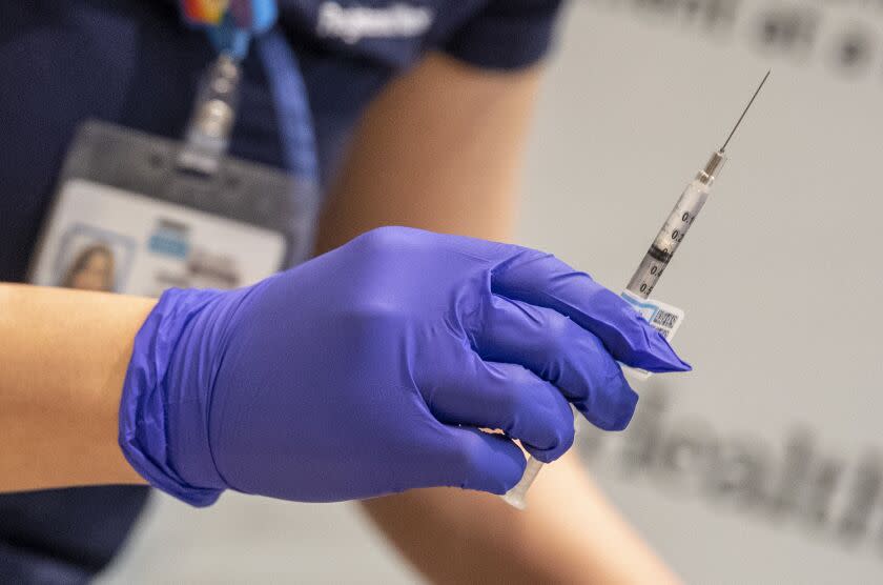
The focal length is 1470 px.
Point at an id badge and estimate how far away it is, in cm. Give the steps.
Location: (167, 218)
Edges: (49, 216), (312, 222)
Size in pixels = √((312 − 49)² + (222 − 216)²) = 263 px
Actual size ≈ 9.5 cm
Distance from the camera = focal length × actual size ÷ size in pixels = 1470 × 9.5 ÷ 263 = 53.1 cm
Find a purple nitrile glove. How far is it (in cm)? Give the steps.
Location: (381, 370)
Edges: (120, 412), (658, 337)
Size in pixels = √((658 − 120)² + (412 − 337)²) = 543 px
Actual size ≈ 14.9 cm
Distance from the camera = focal length × actual size ÷ size in pixels = 1470 × 14.9 ÷ 543 = 40.3 cm
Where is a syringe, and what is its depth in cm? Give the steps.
Location: (657, 260)
Edges: (512, 503), (771, 71)
Size in pixels = √((771 − 512)² + (503 − 71)²) = 504 px
Actual size ≈ 14.3 cm
Distance from the camera = focal length × actual size ÷ size in pixels = 1470 × 14.3 ÷ 504 = 41.7 cm
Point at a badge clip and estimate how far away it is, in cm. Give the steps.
Location: (211, 118)
Edges: (196, 173), (229, 56)
Size in pixels = √((229 − 196)² + (173 − 56)²) = 122 px
Actual size ≈ 4.4 cm
Distance from the camera = focal length × actual size ÷ size in pixels = 1470 × 4.4 ÷ 122 = 53.0 cm
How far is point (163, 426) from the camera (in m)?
0.414
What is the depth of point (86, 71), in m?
0.511
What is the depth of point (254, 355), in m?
0.408
